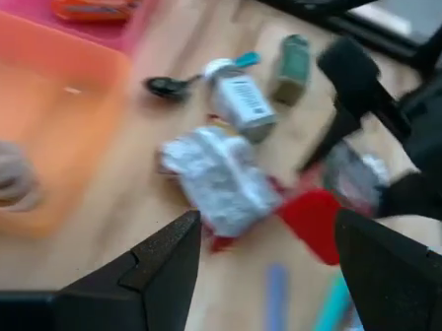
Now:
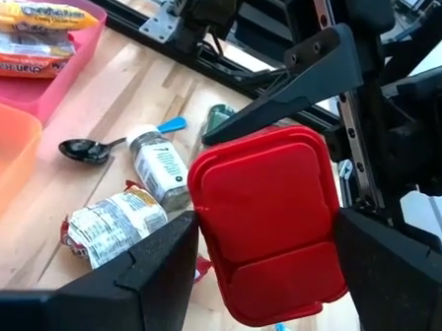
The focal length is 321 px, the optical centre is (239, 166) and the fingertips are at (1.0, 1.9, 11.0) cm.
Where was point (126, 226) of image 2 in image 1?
[214, 154]
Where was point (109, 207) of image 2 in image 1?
[197, 138]
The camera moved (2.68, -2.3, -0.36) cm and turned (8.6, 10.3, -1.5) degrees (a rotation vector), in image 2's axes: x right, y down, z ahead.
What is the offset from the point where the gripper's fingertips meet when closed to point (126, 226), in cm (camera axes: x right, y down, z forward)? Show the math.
Match in image 1: (214, 154)
Lens distortion: small
Without the rotation = (214, 154) rotated by (-8.6, -10.3, 1.5) degrees = (154, 201)
Disparity in x = 154 - 126 = 28 px
Pixels from centre = 154 - 239 = -85 px
Depth = (focal length * move right - pixels from centre * move ahead) / disparity = (321 * 2.68 - (-85) * (-0.36)) / 28 = (860.28 - 30.6) / 28 = 829.68 / 28 = 29.6 cm
Right of the camera = (x - centre x) * depth / focal length = (126 - 239) * 29.6 / 321 = -10.4 cm
Down from the camera = (y - centre y) * depth / focal length = (226 - 166) * 29.6 / 321 = 5.5 cm
From the fingertips = (right, down, depth) - fingertips = (-10.4, 5.5, 29.6) - (1.0, 1.9, 11.0) = (-11.4, 3.6, 18.6) cm
If I closed now, would that point be between the fingertips? no
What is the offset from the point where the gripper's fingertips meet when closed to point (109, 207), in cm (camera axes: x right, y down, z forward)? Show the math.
Match in image 1: (197, 138)
Lens distortion: small
Without the rotation = (197, 138) rotated by (-8.6, -10.3, 1.5) degrees = (136, 184)
Disparity in x = 136 - 109 = 27 px
Pixels from centre = 136 - 239 = -103 px
Depth = (focal length * move right - pixels from centre * move ahead) / disparity = (321 * 2.68 - (-103) * (-0.36)) / 27 = (860.28 - 37.08) / 27 = 823.2 / 27 = 30.5 cm
Right of the camera = (x - centre x) * depth / focal length = (109 - 239) * 30.5 / 321 = -12.4 cm
Down from the camera = (y - centre y) * depth / focal length = (207 - 166) * 30.5 / 321 = 3.9 cm
From the fingertips = (right, down, depth) - fingertips = (-12.4, 3.9, 30.5) - (1.0, 1.9, 11.0) = (-13.4, 2.0, 19.5) cm
If I closed now, would that point be between the fingertips? no
